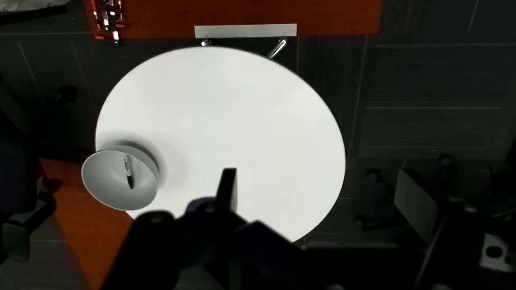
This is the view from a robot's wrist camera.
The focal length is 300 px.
The distance from the bowl seen at (107, 179) to the pen seen at (129, 173) is 60 mm.
To fit around the bowl, the fingers should spread 186 mm.
